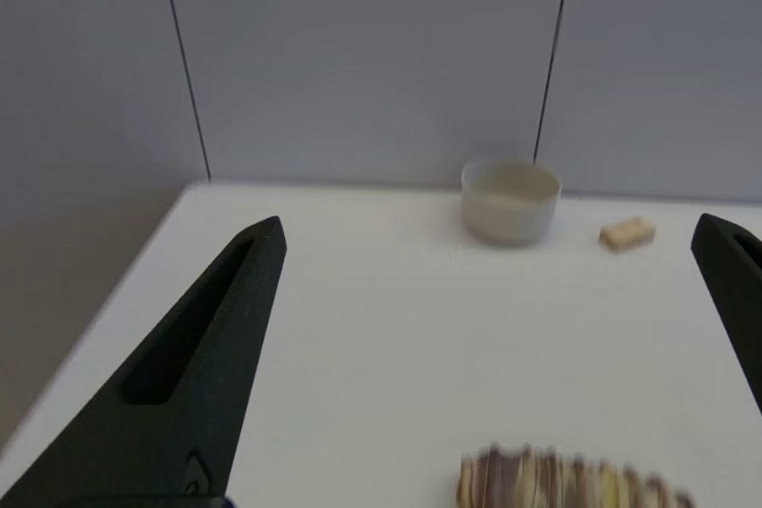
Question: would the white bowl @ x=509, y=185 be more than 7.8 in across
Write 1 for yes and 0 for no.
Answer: 0

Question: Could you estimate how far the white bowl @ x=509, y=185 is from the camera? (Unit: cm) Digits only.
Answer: 65.5

